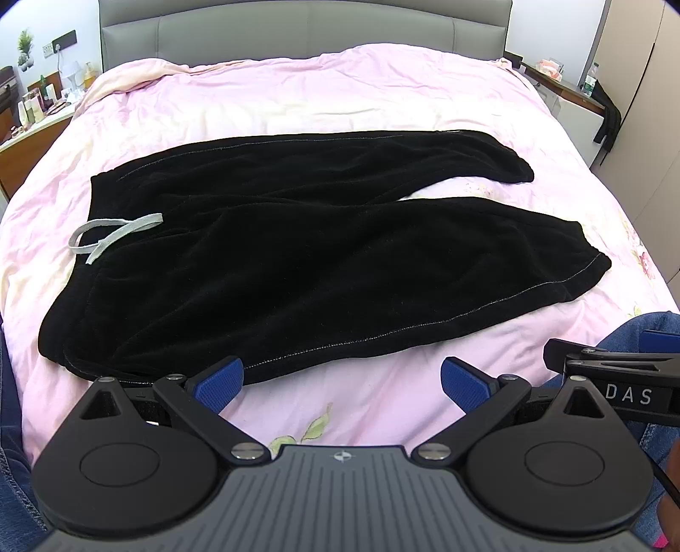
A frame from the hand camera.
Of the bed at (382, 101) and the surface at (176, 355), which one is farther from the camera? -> The bed at (382, 101).
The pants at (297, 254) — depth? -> 36.7cm.
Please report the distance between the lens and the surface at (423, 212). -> 42.5cm.
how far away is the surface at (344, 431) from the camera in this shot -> 27.6cm.
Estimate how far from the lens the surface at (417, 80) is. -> 83.9cm.
